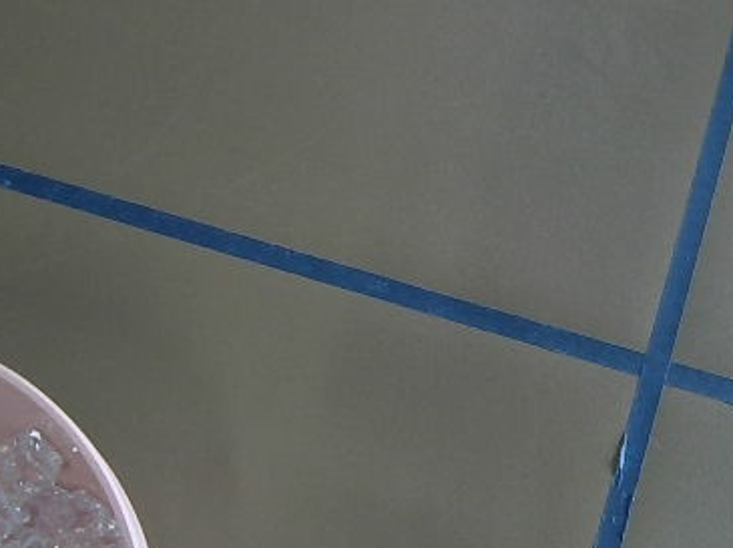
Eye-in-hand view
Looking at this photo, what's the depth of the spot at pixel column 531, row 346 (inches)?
15.0
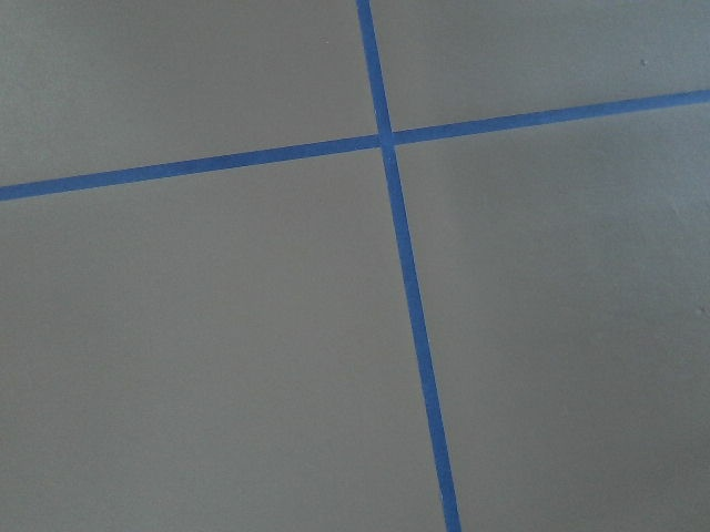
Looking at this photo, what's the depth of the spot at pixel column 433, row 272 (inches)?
14.6
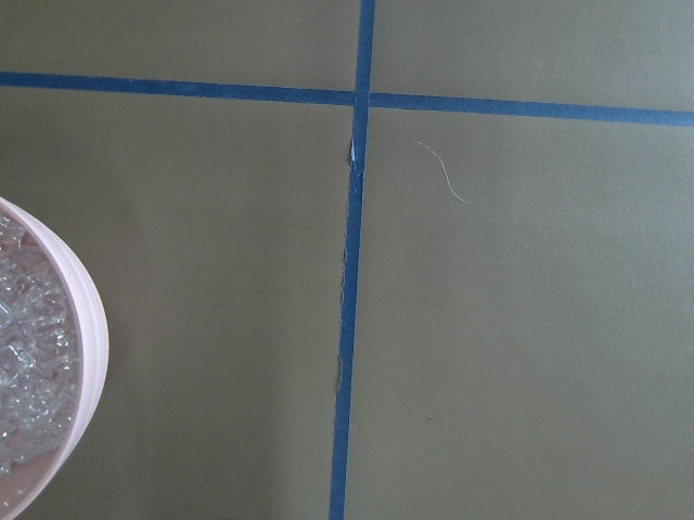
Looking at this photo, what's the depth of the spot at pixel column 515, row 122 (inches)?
13.8
